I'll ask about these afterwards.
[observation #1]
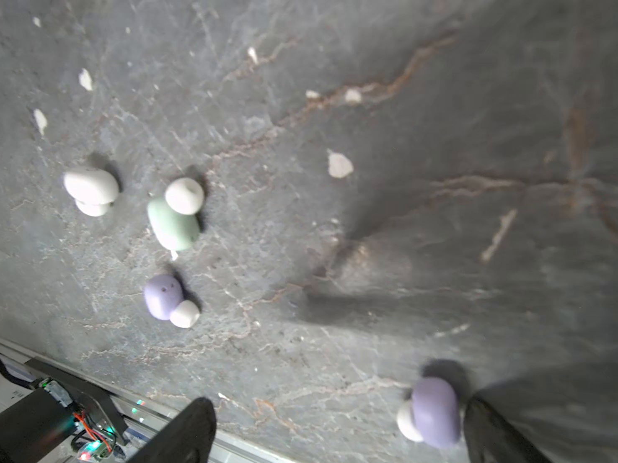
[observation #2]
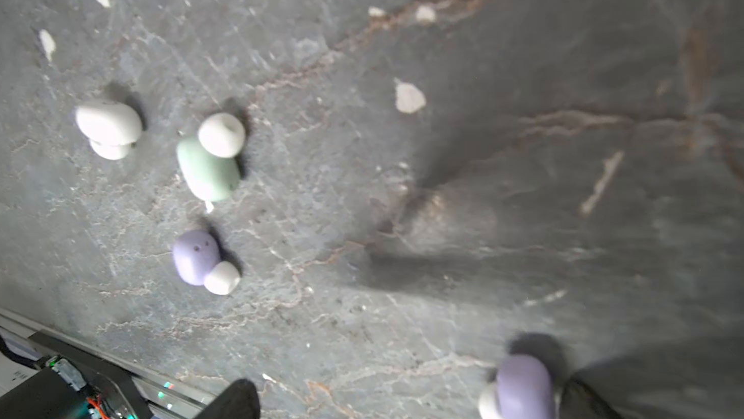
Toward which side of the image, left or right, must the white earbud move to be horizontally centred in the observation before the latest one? right
